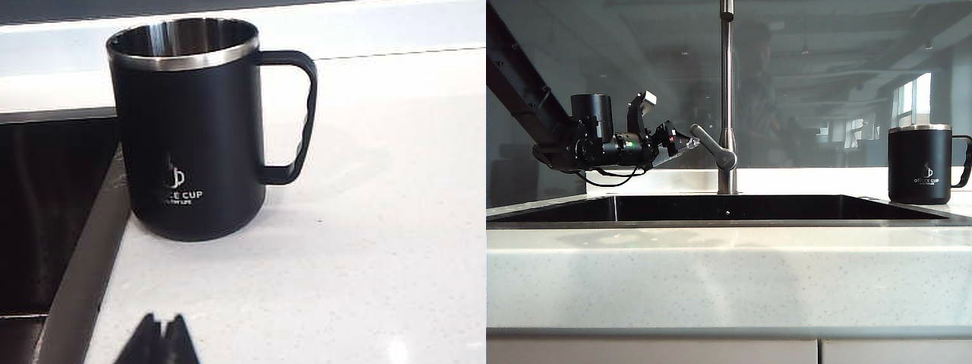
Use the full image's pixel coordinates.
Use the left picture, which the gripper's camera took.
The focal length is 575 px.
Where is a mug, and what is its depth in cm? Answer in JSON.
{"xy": [186, 131], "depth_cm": 29.4}
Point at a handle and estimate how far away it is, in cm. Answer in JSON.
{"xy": [311, 112], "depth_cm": 31.6}
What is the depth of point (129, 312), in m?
0.28
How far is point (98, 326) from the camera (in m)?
0.27
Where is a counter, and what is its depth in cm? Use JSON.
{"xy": [442, 232], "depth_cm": 31.7}
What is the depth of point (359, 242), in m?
0.31
